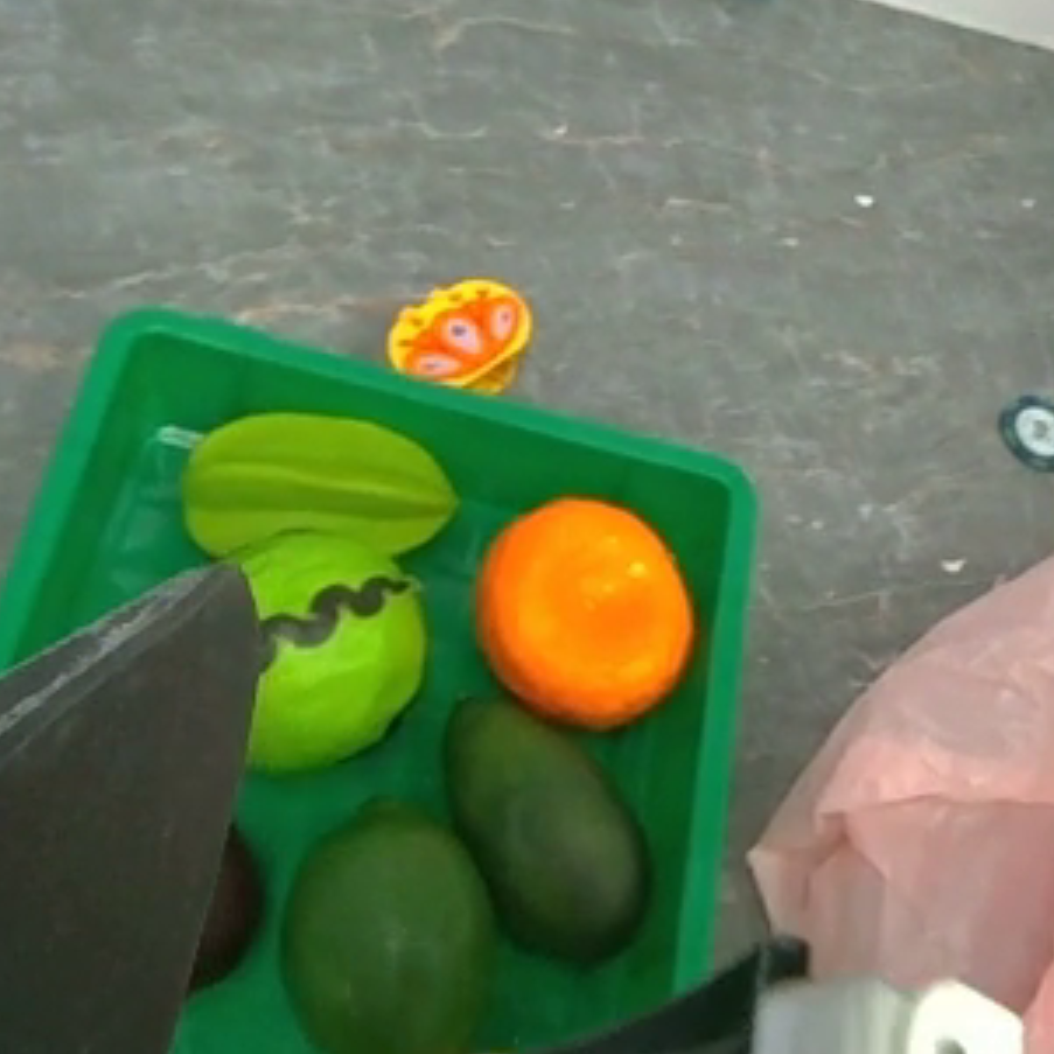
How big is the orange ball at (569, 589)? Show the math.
True size ≈ 8.1 cm
Edges: (531, 512), (633, 715)
Size in the image = sqrt((633 - 531)^2 + (715 - 512)^2) = 227 px
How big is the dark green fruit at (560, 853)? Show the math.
True size ≈ 9.5 cm
Edges: (491, 699), (607, 957)
Size in the image = sqrt((607 - 491)^2 + (957 - 699)^2) = 283 px
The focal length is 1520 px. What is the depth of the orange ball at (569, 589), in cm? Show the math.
Distance = focal length * true size / size in the image = 1520 * 8.1 / 227 = 54.2 cm
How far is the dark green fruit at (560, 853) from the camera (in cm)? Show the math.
Distance = focal length * true size / size in the image = 1520 * 9.5 / 283 = 51.0 cm
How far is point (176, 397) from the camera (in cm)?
56.3
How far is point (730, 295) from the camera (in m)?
0.711
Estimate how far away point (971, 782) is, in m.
0.509
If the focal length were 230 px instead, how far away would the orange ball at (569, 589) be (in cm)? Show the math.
Distance = focal length * true size / size in the image = 230 * 8.1 / 227 = 8.2 cm
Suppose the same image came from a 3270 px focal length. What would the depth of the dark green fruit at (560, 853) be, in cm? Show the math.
Distance = focal length * true size / size in the image = 3270 * 9.5 / 283 = 109.8 cm
